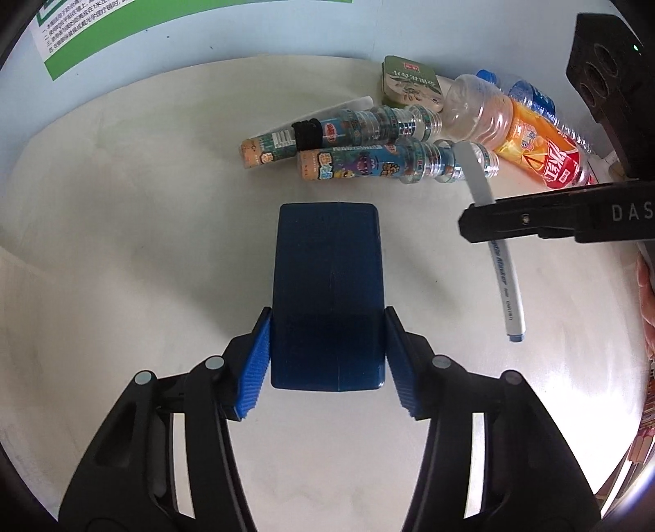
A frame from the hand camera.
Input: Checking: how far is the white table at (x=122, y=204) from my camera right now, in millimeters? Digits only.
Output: 169
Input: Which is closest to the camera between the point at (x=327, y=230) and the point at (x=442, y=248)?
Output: point at (x=327, y=230)
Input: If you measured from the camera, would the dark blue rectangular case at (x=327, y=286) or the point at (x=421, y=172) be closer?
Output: dark blue rectangular case at (x=327, y=286)
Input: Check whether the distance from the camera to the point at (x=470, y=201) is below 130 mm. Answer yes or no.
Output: No.
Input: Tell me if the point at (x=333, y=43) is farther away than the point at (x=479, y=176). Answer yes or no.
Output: Yes.
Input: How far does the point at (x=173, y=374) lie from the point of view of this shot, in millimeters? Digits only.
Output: 132
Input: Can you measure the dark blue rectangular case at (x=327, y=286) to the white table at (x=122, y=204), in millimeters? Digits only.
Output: 204
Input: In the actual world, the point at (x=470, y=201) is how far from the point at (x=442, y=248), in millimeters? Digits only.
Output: 66
